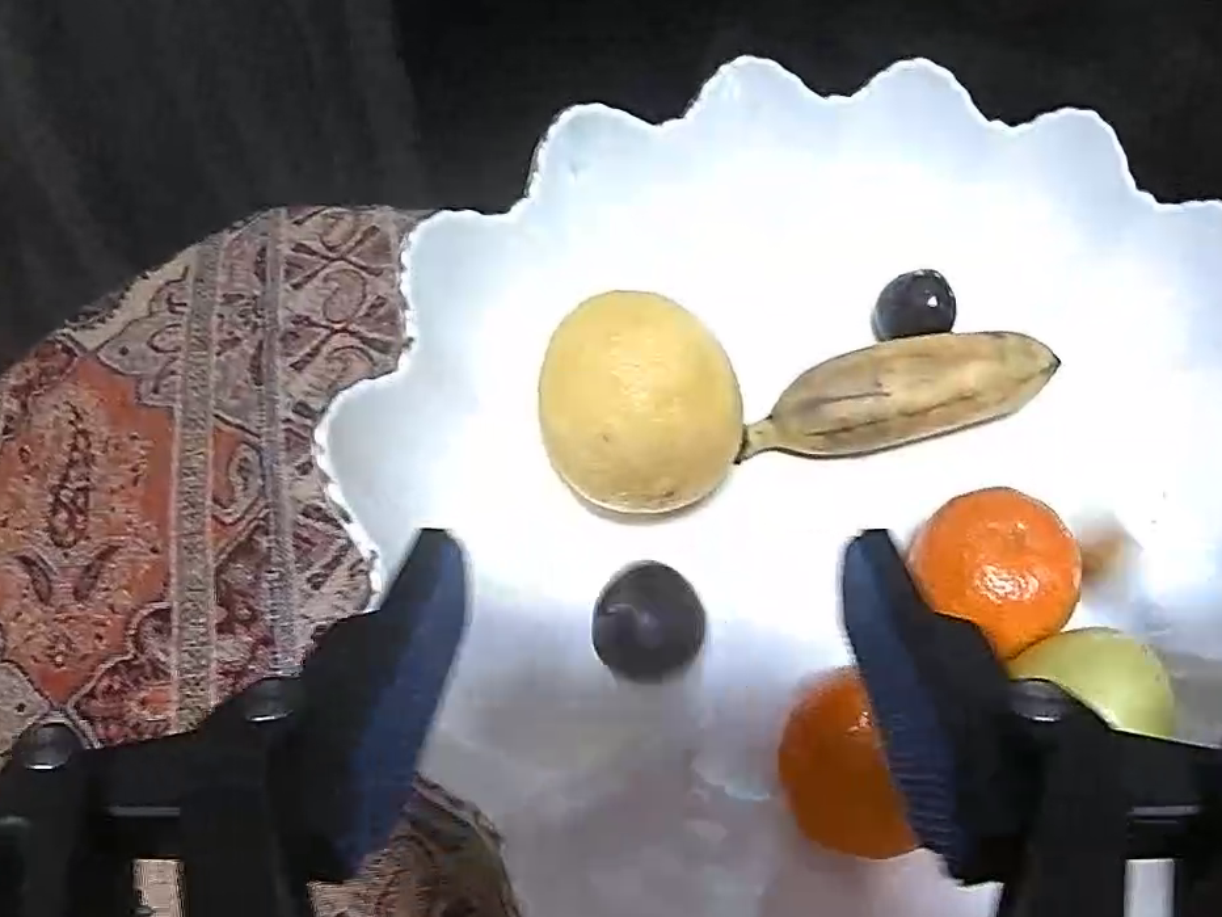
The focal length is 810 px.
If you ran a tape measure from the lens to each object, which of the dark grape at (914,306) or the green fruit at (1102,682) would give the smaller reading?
The green fruit
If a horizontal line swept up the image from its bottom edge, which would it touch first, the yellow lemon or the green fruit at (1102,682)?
The green fruit
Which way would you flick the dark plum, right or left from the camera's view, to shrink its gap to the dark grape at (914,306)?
Right
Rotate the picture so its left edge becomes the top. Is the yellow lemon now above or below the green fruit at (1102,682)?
Above
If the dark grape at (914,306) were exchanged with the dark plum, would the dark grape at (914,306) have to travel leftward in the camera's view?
Yes
